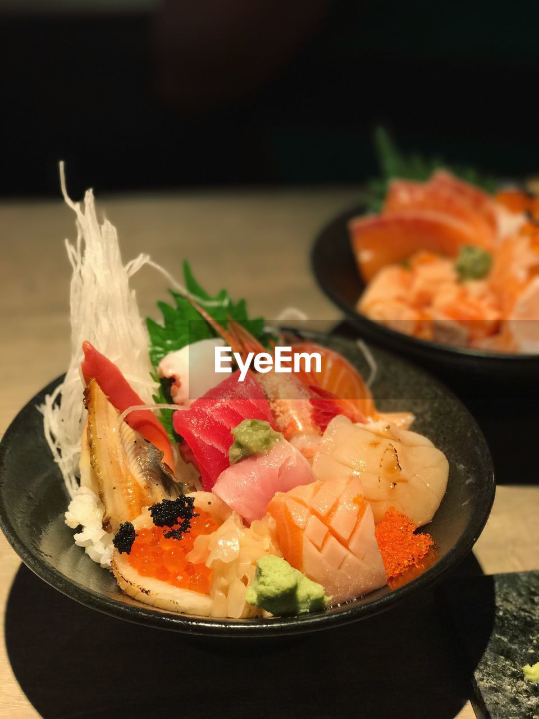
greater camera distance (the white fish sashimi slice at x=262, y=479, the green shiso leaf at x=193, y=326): The green shiso leaf.
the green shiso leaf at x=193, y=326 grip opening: 6cm.
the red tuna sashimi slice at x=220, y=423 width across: 3cm.
